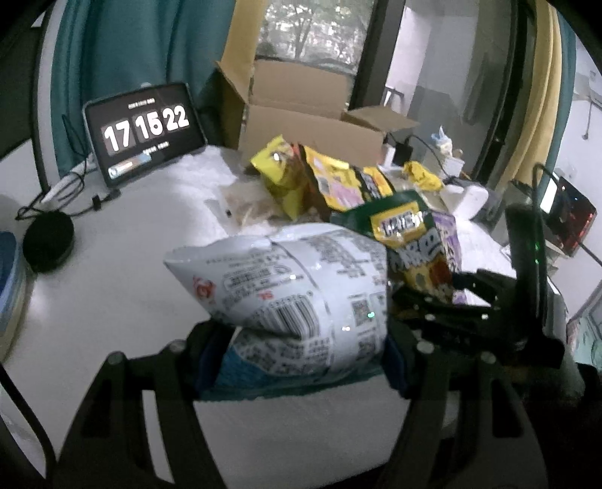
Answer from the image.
camera-to-spot at <455, 370> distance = 2.4 in
camera-to-spot at <158, 179> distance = 13.2 in
camera-to-spot at <397, 108> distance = 26.1 in
camera-to-spot at <340, 181> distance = 10.8 in
camera-to-spot at <193, 156> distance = 16.9 in
camera-to-spot at <397, 375> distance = 2.7 in
the spot at <228, 234> distance to camera = 10.5 in
